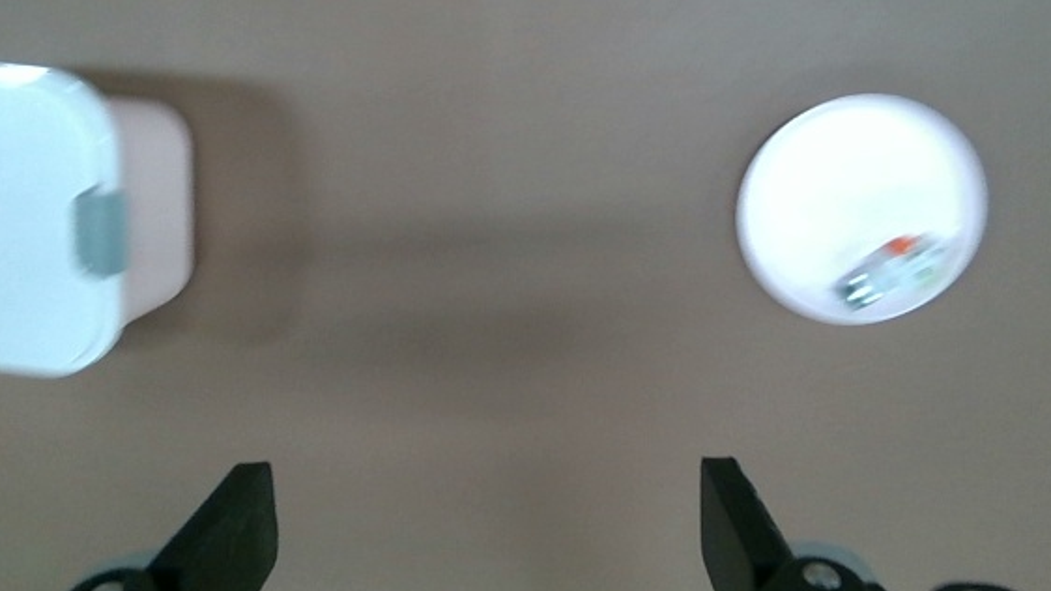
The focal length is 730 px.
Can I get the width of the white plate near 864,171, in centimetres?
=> From the image, the width of the white plate near 864,171 is estimated at 20 centimeters.
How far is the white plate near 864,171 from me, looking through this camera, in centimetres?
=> In camera coordinates, the white plate near 864,171 has a depth of 59 centimeters.
